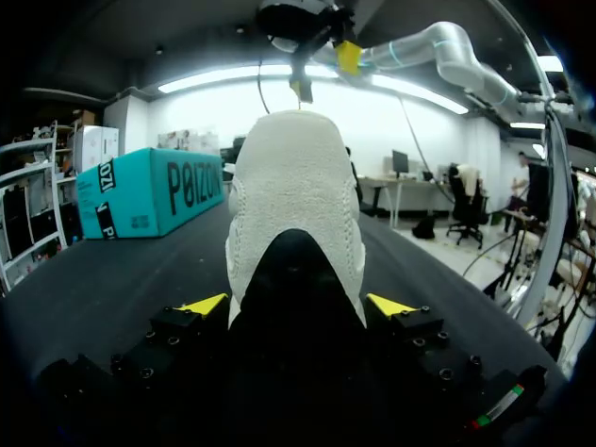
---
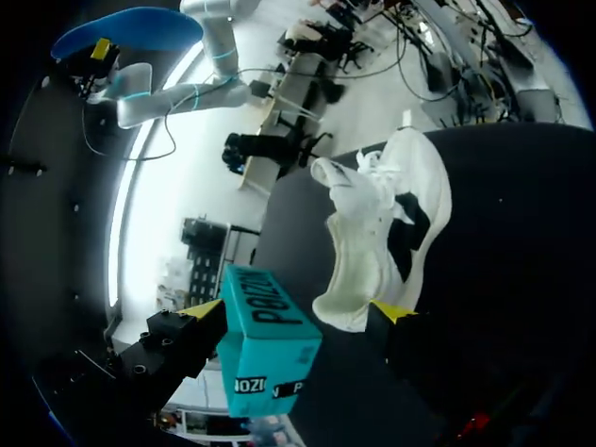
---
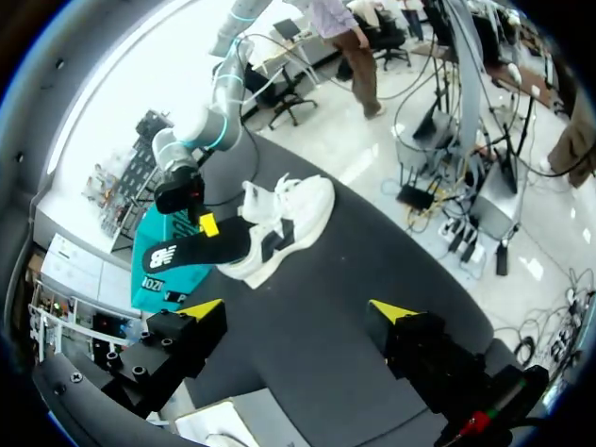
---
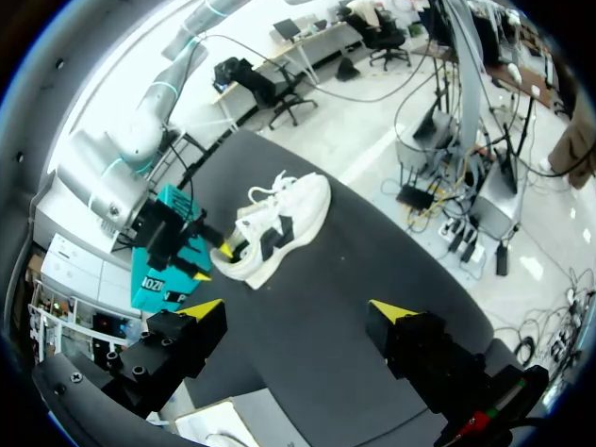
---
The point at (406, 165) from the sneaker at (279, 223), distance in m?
Close to 0.93m.

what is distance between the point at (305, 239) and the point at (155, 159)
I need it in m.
Around 2.82m.

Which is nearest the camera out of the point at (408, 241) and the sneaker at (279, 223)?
The closer one is the point at (408, 241).

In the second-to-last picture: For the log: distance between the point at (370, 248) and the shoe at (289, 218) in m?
It comes to 0.16m.

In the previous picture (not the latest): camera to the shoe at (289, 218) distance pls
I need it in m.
I'd estimate 0.37m.

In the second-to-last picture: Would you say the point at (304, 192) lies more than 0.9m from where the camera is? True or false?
False.

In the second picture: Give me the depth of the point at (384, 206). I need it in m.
Roughly 0.19m.

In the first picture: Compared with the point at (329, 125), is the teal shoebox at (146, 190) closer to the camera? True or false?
False.

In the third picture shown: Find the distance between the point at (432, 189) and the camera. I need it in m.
The depth is 0.92m.

